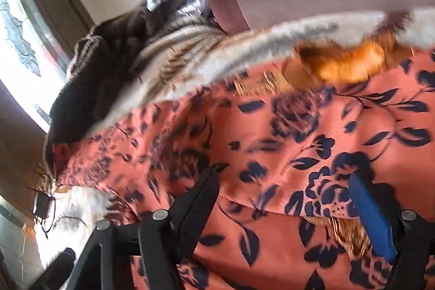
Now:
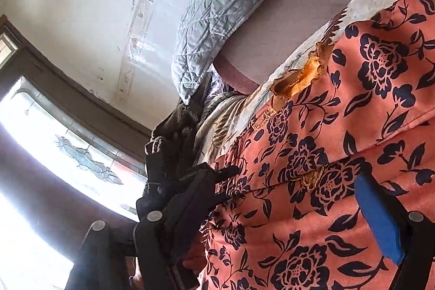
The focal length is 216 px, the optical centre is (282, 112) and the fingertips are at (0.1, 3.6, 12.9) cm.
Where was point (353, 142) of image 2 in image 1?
out of view
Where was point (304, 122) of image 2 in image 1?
[353, 124]
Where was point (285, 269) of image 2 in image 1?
out of view
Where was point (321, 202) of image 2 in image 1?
[372, 283]
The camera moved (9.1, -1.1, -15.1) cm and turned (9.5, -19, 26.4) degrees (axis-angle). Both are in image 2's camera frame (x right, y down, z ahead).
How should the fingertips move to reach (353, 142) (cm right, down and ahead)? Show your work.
Match in image 1: out of view, so can't triangulate
Estimated depth: about 19.4 cm
Right of the camera: about 6.7 cm
Down from the camera: about 2.8 cm
From the fingertips = (right, down, depth) - fingertips = (6.7, 2.8, 19.4) - (0.1, 3.6, 12.9) = (6.6, -0.8, 6.5) cm
Between the fingers? no
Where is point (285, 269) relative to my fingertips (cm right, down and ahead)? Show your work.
Match in image 1: out of view, so can't triangulate
Estimated depth: about 17.3 cm
Right of the camera: about 0.3 cm
Down from the camera: about 15.5 cm
From the fingertips = (right, down, depth) - fingertips = (0.3, 15.5, 17.3) - (0.1, 3.6, 12.9) = (0.2, 11.9, 4.4) cm
Between the fingers? no
